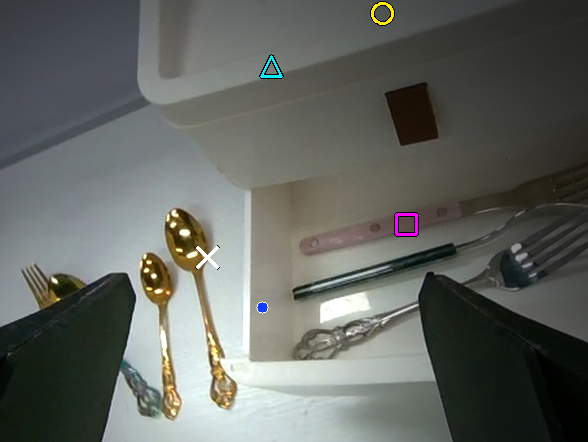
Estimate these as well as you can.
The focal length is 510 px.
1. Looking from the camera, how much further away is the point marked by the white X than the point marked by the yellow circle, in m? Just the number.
0.281
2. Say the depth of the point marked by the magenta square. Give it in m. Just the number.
0.353
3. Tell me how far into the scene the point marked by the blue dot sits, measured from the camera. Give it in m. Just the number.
0.325
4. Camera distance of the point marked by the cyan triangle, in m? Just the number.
0.245
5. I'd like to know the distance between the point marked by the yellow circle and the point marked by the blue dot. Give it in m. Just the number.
0.186
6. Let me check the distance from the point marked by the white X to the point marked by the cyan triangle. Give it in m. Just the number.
0.304
